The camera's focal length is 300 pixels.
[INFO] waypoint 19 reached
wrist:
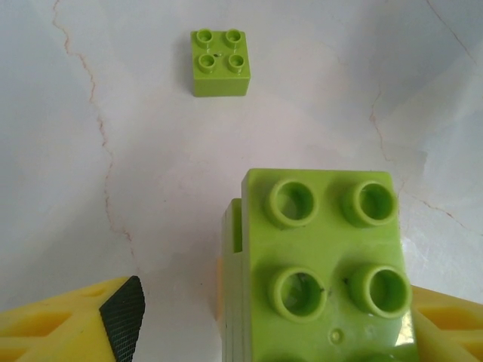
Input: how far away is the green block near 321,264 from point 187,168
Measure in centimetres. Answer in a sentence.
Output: The vector from point 187,168 to the green block near 321,264 has a length of 12.0 cm.
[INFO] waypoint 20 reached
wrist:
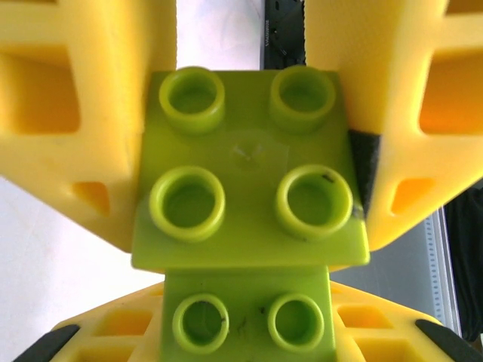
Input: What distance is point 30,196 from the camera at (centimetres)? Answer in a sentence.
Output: Point 30,196 appears at a camera distance of 22.7 cm.
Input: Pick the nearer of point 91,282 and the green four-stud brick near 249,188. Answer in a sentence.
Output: Between the green four-stud brick near 249,188 and point 91,282, the nearer to the camera turns out to be the green four-stud brick near 249,188.
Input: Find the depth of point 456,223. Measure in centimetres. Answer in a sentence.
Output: The estimated depth of point 456,223 from the camera is 80.6 cm.
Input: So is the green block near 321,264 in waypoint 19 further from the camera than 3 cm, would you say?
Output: yes
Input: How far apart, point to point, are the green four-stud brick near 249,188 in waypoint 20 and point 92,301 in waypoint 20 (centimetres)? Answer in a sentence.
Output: The estimated distance from point 92,301 in waypoint 20 to the green four-stud brick near 249,188 in waypoint 20 is 24.7 cm.
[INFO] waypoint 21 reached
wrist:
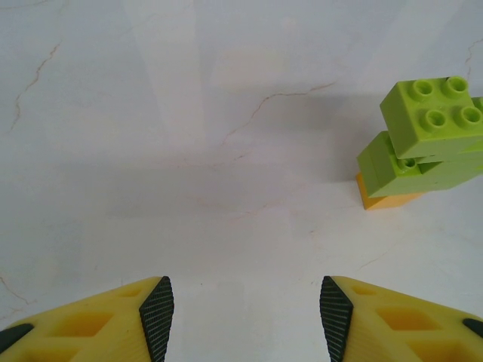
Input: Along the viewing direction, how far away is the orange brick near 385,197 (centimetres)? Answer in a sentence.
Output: From the viewpoint of this photo, the orange brick near 385,197 is 21.3 cm away.
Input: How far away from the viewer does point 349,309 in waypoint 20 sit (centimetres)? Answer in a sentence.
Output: Point 349,309 in waypoint 20 lies at roughly 6.7 cm from the camera.
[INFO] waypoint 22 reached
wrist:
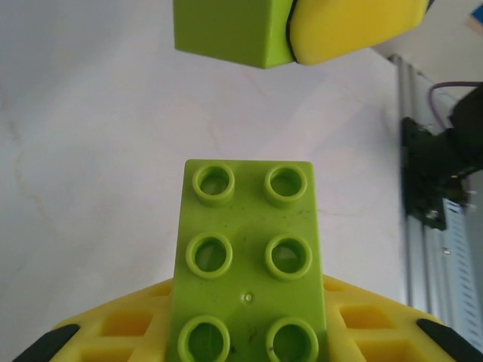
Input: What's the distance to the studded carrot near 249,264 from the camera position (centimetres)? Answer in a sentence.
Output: The studded carrot near 249,264 sits 6.2 cm from the camera.
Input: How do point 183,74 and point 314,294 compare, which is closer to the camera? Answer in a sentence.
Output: Out of point 183,74 and point 314,294, closest to the camera is point 314,294.
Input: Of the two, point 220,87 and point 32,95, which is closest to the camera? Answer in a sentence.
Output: Comparing point 220,87 and point 32,95, the smaller distance from the camera belongs to point 32,95.
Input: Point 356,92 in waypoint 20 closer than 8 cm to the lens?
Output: yes
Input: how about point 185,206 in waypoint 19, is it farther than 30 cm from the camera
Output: no
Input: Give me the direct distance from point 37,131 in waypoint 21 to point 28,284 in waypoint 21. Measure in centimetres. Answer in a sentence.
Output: A straight line from point 37,131 in waypoint 21 to point 28,284 in waypoint 21 would be 12.5 cm long.
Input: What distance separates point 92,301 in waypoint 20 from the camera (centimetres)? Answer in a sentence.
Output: Judging by eye, point 92,301 in waypoint 20 is 24.0 cm from the camera.
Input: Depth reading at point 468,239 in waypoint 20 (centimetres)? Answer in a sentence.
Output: Judging by eye, point 468,239 in waypoint 20 is 82.5 cm from the camera.
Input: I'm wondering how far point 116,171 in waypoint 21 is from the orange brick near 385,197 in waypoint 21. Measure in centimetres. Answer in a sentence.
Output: The estimated distance from point 116,171 in waypoint 21 to the orange brick near 385,197 in waypoint 21 is 20.8 cm.
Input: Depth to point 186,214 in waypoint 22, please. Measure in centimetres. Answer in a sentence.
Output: Measured from the camera, point 186,214 in waypoint 22 is 6.6 cm away.
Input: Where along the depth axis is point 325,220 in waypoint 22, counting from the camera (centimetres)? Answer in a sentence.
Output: Point 325,220 in waypoint 22 sits 32.2 cm from the camera.
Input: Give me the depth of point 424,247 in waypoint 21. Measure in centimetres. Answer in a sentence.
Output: The camera sees point 424,247 in waypoint 21 at a depth of 23.4 cm.
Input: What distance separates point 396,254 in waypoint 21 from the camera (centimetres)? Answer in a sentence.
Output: Looking through the camera, point 396,254 in waypoint 21 is about 23.0 cm away.
